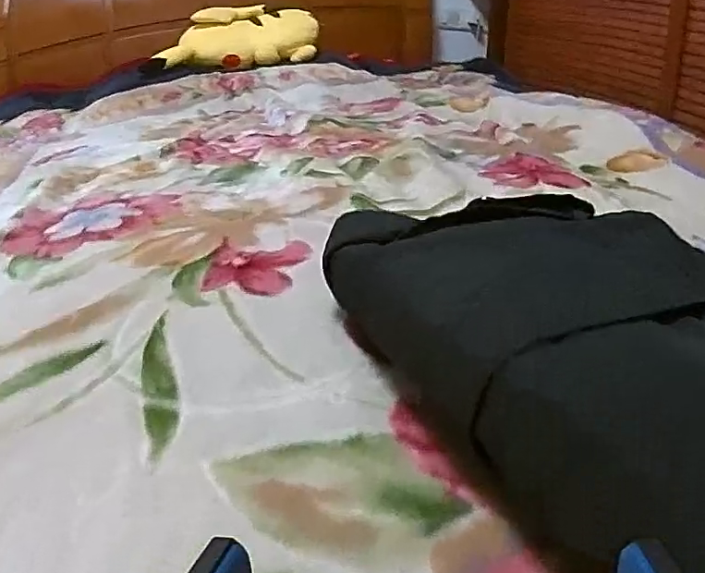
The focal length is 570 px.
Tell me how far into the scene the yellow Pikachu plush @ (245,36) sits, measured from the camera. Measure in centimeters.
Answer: 145.9cm
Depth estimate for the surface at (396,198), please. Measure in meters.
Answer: 0.579m
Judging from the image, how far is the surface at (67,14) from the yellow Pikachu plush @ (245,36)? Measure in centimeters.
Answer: 58.1cm
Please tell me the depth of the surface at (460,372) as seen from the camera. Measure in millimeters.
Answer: 235mm
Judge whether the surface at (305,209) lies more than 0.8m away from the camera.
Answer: nope
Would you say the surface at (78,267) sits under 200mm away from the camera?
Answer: nope
